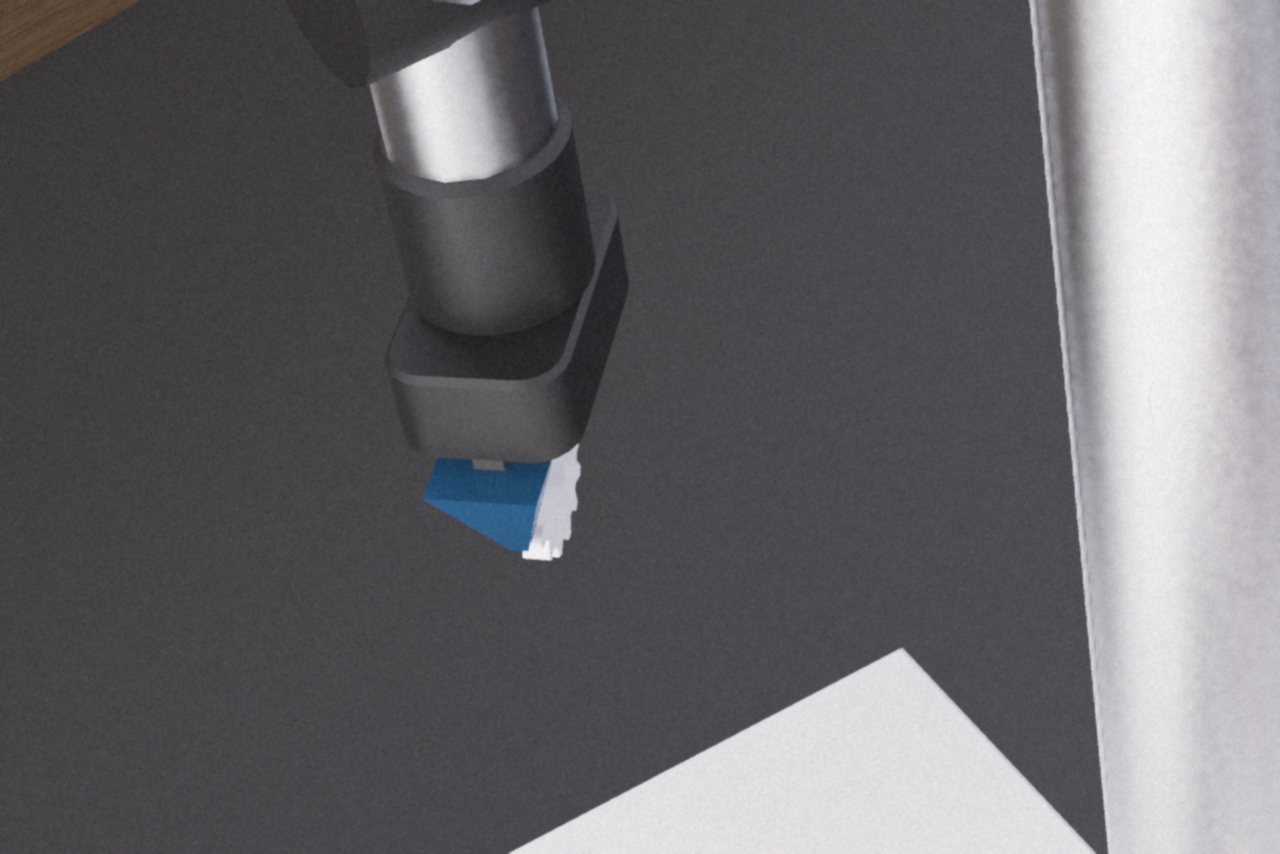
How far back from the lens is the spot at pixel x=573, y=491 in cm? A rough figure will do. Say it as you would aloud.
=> Seventy-seven centimetres
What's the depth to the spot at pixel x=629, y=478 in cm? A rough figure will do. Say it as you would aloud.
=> Two hundred twenty centimetres
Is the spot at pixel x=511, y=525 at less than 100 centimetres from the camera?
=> Yes
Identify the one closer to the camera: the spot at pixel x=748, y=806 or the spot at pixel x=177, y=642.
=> The spot at pixel x=748, y=806
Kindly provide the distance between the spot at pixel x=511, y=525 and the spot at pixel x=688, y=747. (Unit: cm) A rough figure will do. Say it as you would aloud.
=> One hundred twenty-three centimetres
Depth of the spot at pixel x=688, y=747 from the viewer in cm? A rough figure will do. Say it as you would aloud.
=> One hundred ninety centimetres
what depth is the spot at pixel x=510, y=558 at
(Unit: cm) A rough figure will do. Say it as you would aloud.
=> Two hundred fourteen centimetres
